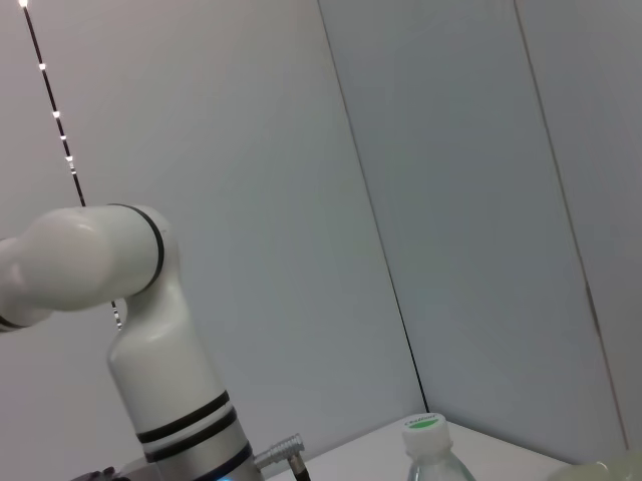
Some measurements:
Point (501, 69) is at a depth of 611 mm.
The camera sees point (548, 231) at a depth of 611 mm.
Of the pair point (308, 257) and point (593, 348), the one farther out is point (308, 257).
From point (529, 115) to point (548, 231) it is 117 mm.
